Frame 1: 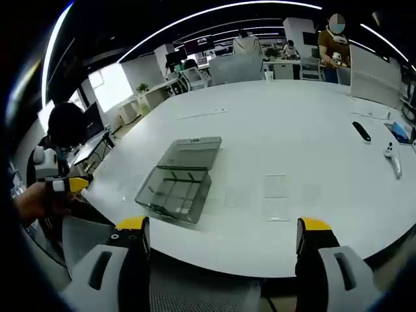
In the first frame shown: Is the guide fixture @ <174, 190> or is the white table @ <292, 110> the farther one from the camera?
white table
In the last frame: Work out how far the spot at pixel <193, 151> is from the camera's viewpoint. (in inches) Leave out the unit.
15.4
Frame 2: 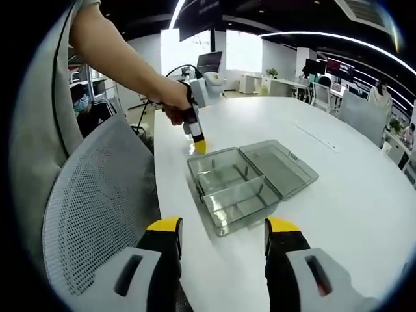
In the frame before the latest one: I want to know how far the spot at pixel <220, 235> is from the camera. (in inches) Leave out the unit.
8.8
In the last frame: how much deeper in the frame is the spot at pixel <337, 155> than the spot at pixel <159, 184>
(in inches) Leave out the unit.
2.9
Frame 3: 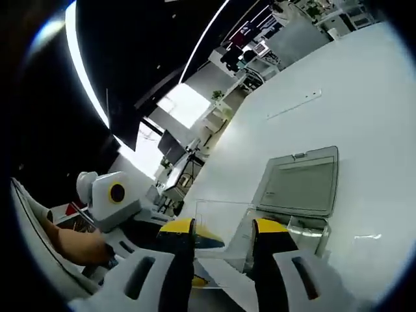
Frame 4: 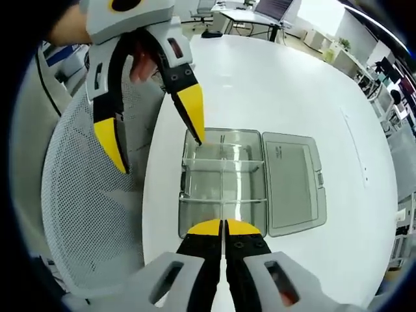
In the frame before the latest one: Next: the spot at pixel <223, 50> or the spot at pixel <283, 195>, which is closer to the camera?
spot at pixel <283, 195>
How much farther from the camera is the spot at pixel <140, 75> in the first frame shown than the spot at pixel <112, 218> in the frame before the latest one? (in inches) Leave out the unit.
156.3
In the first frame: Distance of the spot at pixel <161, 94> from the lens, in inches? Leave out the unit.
147.1
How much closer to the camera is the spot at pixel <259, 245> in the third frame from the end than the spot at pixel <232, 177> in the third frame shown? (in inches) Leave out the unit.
12.1
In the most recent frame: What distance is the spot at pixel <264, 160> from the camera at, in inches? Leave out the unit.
7.5
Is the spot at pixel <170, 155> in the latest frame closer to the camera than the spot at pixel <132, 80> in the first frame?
Yes
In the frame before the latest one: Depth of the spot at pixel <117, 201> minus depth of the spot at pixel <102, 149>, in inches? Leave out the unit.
-107.9
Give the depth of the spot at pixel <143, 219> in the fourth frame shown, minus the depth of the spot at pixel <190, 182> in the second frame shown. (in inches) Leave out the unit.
-3.8
